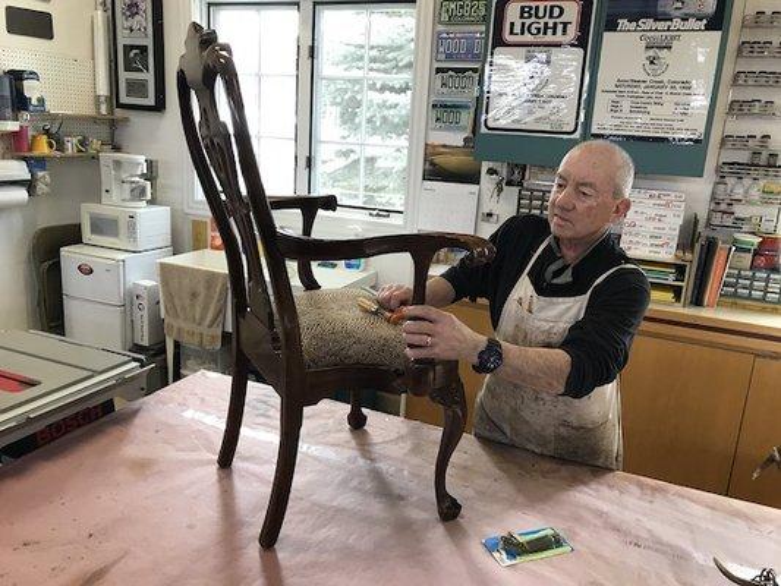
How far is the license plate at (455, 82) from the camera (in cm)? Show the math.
Endpoints: (432, 81), (478, 81)
Real span: about 22.9 cm
Span in the image = 478 - 432 = 46 px
Focal length: about 600 px
Distance = focal length * real span / span in the image = 600 * 22.9 / 46 = 298.7 cm
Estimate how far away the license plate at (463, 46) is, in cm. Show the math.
Endpoints: (435, 46), (483, 47)
Real span: about 23.9 cm
Span in the image = sqrt((483 - 435)^2 + (47 - 46)^2) = 48 px
Distance = focal length * real span / span in the image = 600 * 23.9 / 48 = 298.8 cm
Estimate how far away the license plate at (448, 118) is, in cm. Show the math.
Endpoints: (429, 116), (470, 116)
Real span: about 20.6 cm
Span in the image = 470 - 429 = 41 px
Distance = focal length * real span / span in the image = 600 * 20.6 / 41 = 301.5 cm
